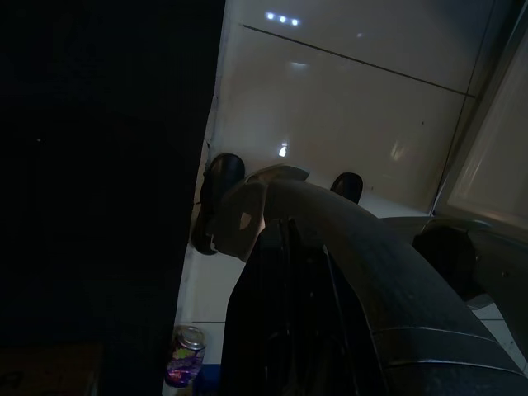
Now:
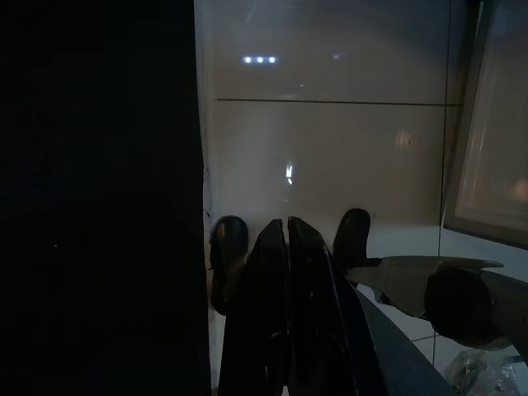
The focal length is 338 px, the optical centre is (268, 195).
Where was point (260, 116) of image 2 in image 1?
[282, 57]
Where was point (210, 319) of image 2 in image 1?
[187, 256]
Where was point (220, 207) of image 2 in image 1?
[221, 142]
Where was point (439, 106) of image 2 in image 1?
[459, 93]
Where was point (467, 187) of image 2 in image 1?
[466, 178]
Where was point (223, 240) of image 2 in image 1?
[219, 175]
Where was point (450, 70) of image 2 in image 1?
[477, 59]
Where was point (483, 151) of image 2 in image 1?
[491, 145]
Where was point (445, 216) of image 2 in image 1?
[437, 203]
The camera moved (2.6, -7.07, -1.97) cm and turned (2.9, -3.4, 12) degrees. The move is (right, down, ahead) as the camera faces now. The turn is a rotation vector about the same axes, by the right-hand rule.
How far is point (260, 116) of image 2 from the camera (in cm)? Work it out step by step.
In image 1: (282, 57)
Lens distortion: small
With the camera's turn undone = (282, 57) rotated by (-2.9, 3.4, -12) degrees = (275, 74)
Parallax in y = 74 − 116 = -42 px
Pixels from centre = 74 − 195 = -121 px
Depth = (focal length × move down − pixels from centre × move ahead) / parallax = (338 × (-7.07) − (-121) × (-1.97)) / (-42) = (-2389.66 − 238.37) / (-42) = -2628.03 / (-42) = 62.6 cm
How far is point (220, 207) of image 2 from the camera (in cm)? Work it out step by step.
In image 1: (221, 142)
Lens distortion: small
With the camera's turn undone = (221, 142) rotated by (-2.9, 3.4, -12) degrees = (233, 168)
Parallax in y = 168 − 207 = -39 px
Pixels from centre = 168 − 195 = -27 px
Depth = (focal length × move down − pixels from centre × move ahead) / parallax = (338 × (-7.07) − (-27) × (-1.97)) / (-39) = (-2389.66 − 53.19) / (-39) = -2442.85 / (-39) = 62.6 cm
